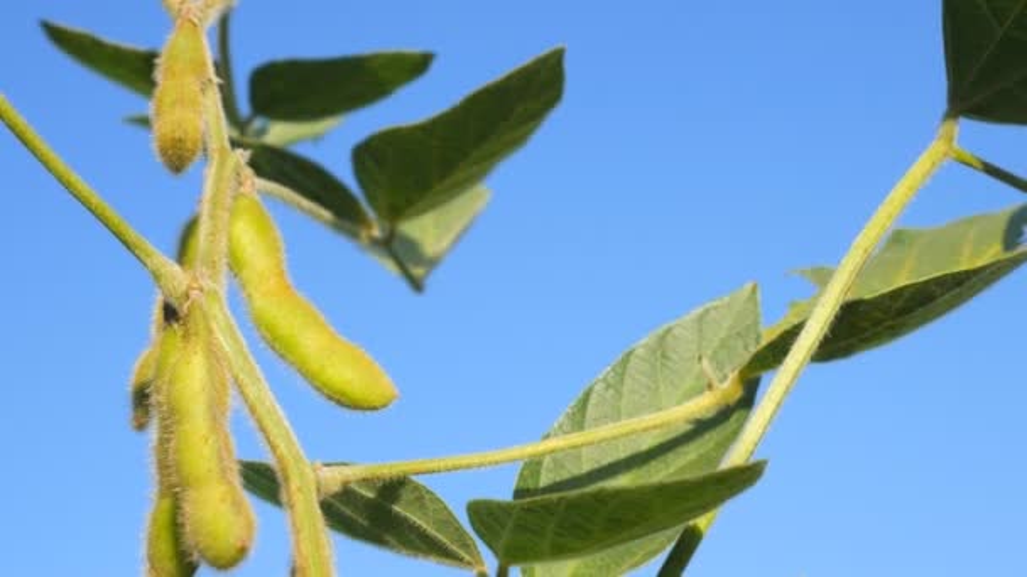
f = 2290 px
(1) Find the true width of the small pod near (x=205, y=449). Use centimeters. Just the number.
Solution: 1.2
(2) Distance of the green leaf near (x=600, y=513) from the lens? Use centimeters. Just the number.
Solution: 41.2
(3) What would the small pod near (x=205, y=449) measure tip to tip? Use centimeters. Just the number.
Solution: 4.6
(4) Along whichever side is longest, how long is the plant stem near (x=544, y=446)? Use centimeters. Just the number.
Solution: 8.5
